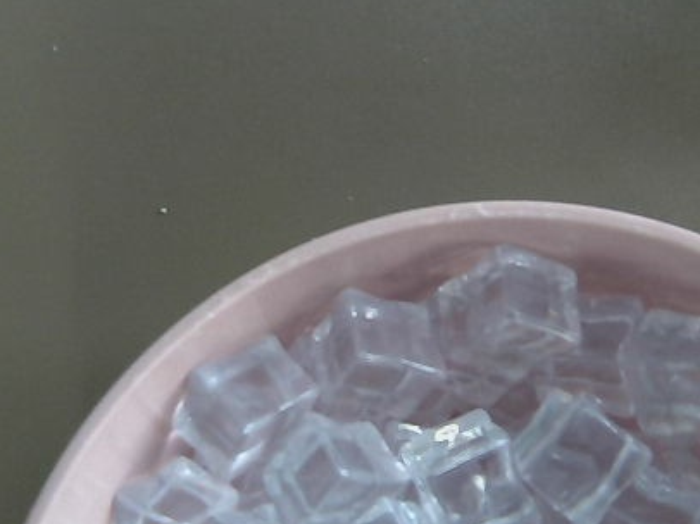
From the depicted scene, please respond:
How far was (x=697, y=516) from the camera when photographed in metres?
0.178

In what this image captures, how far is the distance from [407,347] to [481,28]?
0.415 feet

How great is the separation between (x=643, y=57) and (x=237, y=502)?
18.3 cm

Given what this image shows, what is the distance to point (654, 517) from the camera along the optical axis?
179mm

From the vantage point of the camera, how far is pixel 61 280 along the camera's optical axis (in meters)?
0.264

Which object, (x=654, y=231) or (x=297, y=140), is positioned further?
(x=297, y=140)

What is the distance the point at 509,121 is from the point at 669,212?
0.058 meters

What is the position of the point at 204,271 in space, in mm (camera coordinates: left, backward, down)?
(47, -260, 3)

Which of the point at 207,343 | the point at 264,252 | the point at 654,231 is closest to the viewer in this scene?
the point at 654,231

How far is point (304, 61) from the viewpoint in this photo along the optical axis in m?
0.263

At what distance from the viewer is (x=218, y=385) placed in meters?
0.178

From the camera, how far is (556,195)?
25.2cm

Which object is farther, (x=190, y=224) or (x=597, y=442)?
(x=190, y=224)

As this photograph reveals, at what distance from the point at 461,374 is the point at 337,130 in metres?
0.107

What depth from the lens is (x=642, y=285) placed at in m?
0.170

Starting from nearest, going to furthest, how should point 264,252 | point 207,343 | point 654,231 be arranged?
point 654,231 < point 207,343 < point 264,252

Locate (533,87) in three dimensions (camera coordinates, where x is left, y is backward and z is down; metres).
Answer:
(-0.059, -0.255, -0.057)

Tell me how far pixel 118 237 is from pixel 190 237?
24 millimetres

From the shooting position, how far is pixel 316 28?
264 mm

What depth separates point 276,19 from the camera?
0.870 ft

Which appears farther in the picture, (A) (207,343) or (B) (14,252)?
(B) (14,252)

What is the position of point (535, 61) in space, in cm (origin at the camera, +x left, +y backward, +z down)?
(-6.0, -25.5, -6.5)

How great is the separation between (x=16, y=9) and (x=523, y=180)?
18.2 cm
